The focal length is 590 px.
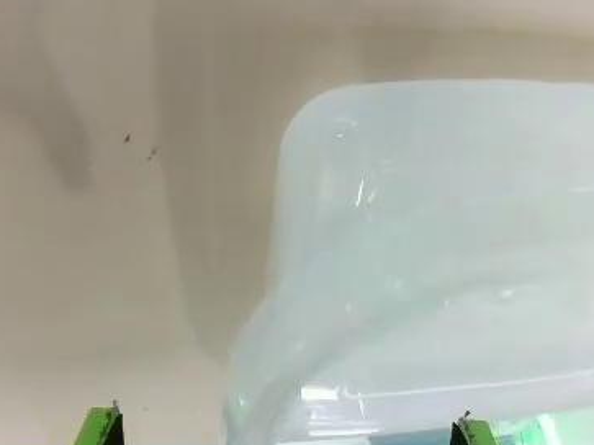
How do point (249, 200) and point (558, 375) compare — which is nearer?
point (249, 200)

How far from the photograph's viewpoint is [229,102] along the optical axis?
0.16 meters

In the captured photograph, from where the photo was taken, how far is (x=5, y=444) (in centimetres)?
23.3

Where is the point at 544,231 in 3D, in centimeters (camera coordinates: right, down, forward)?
(9.0, 0.2, 20.3)

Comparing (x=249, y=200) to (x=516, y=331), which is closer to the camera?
(x=249, y=200)

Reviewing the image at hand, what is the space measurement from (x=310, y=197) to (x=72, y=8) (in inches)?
3.47

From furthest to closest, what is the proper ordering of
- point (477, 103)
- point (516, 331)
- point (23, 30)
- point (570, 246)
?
point (516, 331), point (570, 246), point (477, 103), point (23, 30)

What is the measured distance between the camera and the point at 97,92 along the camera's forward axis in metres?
0.15

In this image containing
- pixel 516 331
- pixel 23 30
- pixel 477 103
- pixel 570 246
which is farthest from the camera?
pixel 516 331

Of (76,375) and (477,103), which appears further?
(76,375)

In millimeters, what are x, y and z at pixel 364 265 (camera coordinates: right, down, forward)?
(23, 14, 198)

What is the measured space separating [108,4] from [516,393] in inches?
9.04

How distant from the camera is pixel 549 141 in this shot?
0.18 meters

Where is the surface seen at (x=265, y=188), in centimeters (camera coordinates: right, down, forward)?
(-0.9, -1.0, 17.7)

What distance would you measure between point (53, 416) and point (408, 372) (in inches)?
5.91

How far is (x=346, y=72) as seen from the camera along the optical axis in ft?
0.52

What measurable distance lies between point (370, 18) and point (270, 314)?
0.346 feet

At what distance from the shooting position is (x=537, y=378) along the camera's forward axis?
25.2 cm

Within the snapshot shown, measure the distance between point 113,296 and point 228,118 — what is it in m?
0.07

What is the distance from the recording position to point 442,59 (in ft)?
0.53

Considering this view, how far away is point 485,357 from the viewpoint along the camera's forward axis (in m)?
0.24

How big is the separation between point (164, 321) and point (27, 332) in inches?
2.03

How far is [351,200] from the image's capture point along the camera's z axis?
18.4 centimetres
